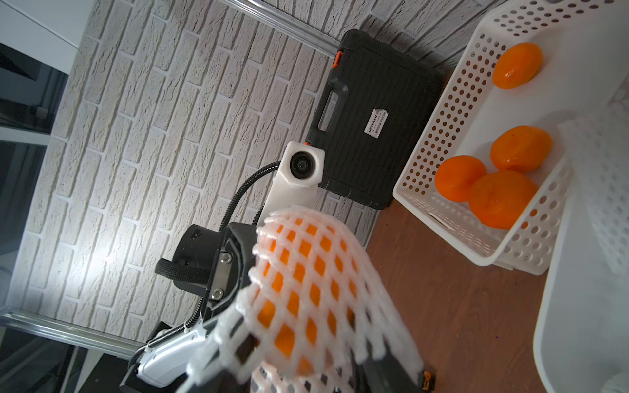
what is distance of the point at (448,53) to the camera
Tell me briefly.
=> From the viewpoint of this photo, the point at (448,53) is 21.2 in away.
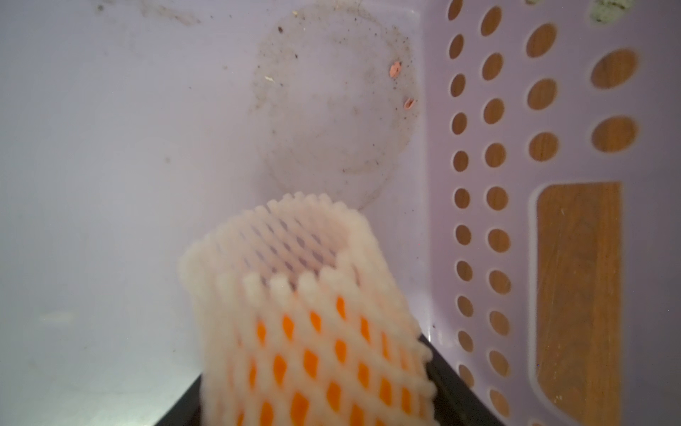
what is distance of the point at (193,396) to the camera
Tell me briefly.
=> From the viewpoint of this photo, the point at (193,396) is 2.6 in away.
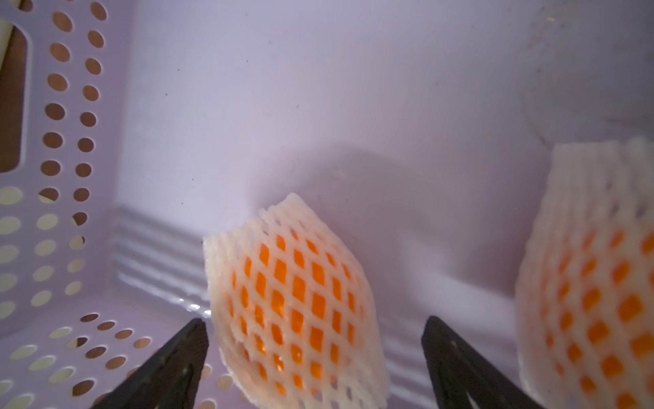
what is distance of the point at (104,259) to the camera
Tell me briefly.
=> From the viewpoint of this photo, the point at (104,259) is 6.4 in away.
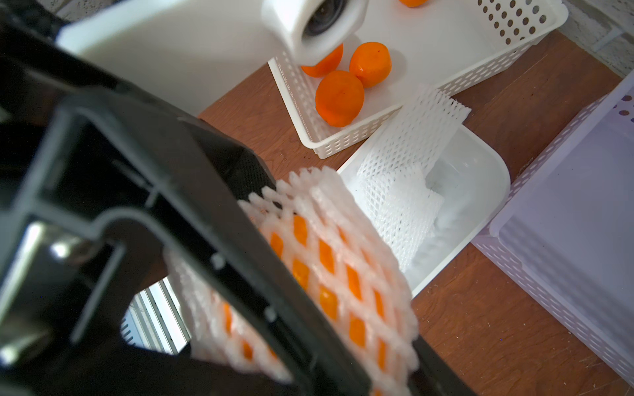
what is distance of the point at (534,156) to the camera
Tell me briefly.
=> From the viewpoint of this photo, the point at (534,156) is 12.0 in away.
